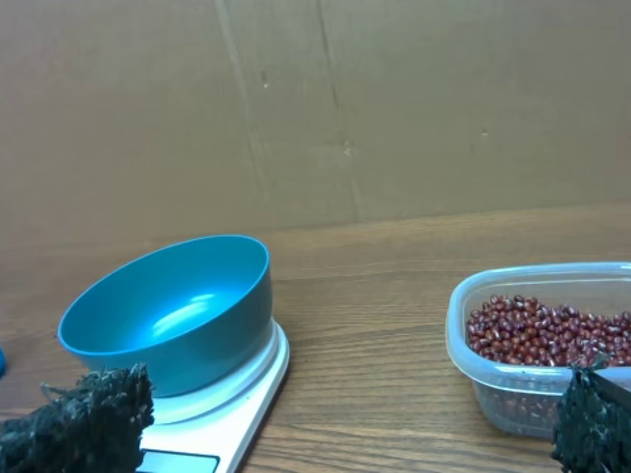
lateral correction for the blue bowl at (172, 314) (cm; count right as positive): -18
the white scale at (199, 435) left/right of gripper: left
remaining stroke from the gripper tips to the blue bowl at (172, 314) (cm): 27
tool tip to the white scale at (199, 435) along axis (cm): 14
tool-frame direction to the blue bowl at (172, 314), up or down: down
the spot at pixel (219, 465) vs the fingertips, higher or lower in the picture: lower
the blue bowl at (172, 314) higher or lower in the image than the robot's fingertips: higher
